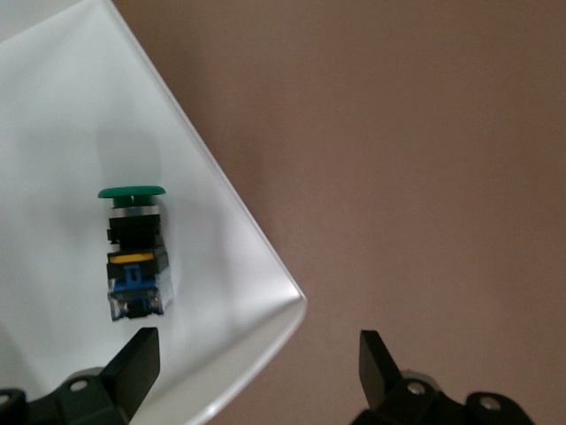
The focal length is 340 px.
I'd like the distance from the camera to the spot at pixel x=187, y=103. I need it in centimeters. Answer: 30.7
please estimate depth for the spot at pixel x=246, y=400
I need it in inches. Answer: 12.8
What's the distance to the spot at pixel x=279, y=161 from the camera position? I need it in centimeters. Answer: 32.1
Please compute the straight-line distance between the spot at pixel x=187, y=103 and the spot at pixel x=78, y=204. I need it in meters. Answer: 0.126
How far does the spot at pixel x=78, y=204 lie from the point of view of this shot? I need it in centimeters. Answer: 25.8
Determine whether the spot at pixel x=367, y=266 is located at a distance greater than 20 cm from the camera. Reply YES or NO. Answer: YES
